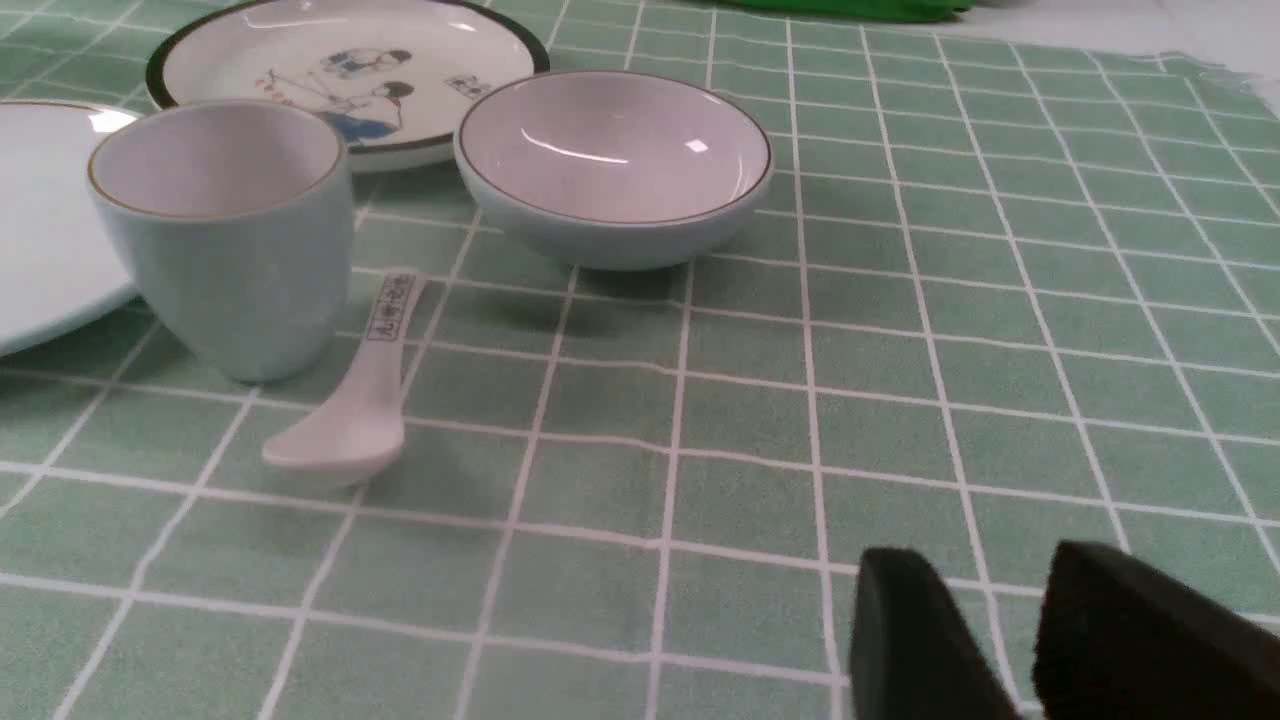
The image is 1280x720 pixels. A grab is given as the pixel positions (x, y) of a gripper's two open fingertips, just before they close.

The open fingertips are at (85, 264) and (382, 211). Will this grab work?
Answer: Yes

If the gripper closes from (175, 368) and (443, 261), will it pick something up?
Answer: No

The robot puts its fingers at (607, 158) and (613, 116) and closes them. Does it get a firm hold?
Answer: Yes

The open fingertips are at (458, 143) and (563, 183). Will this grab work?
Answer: Yes

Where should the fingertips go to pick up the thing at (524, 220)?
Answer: [[654, 191], [791, 174]]

